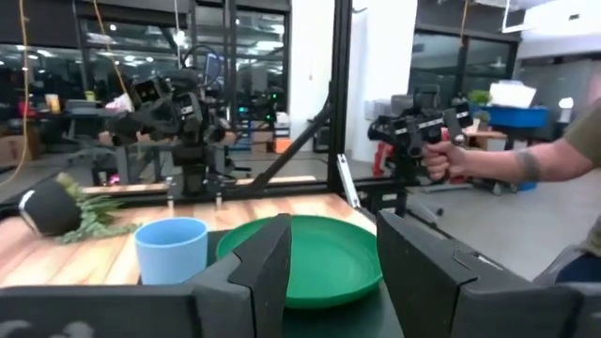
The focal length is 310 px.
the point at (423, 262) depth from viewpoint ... 7.0 centimetres.
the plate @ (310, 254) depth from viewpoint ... 51.0 centimetres.
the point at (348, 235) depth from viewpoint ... 52.6 centimetres.
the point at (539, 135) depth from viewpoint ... 339.9 centimetres.
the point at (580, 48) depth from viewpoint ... 409.7 centimetres.
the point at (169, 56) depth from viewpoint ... 354.6 centimetres.
